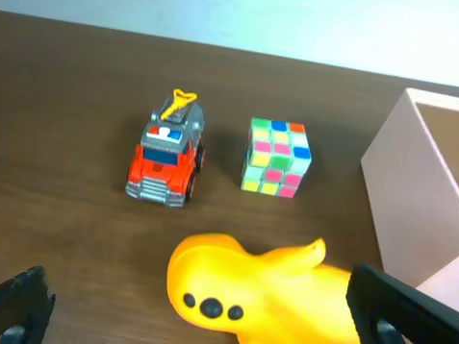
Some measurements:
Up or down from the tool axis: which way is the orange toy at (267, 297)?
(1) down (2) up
(1) down

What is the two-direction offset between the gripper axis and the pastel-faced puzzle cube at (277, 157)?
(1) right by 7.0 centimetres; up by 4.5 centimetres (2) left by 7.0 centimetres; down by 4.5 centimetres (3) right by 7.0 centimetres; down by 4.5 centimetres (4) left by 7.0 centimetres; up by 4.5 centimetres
(3) right by 7.0 centimetres; down by 4.5 centimetres

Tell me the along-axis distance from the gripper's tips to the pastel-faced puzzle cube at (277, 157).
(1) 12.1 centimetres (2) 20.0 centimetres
(2) 20.0 centimetres

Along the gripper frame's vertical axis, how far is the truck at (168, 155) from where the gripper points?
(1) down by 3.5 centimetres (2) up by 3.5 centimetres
(1) down by 3.5 centimetres

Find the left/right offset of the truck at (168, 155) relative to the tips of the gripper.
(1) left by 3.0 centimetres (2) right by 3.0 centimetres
(1) left by 3.0 centimetres

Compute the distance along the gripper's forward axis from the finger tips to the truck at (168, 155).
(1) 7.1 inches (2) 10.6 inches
(1) 7.1 inches

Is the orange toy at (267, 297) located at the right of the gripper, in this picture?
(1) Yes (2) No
(1) Yes

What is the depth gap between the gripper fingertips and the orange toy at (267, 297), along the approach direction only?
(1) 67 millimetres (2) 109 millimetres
(1) 67 millimetres

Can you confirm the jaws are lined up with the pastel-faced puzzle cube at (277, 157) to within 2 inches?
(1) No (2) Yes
(1) No

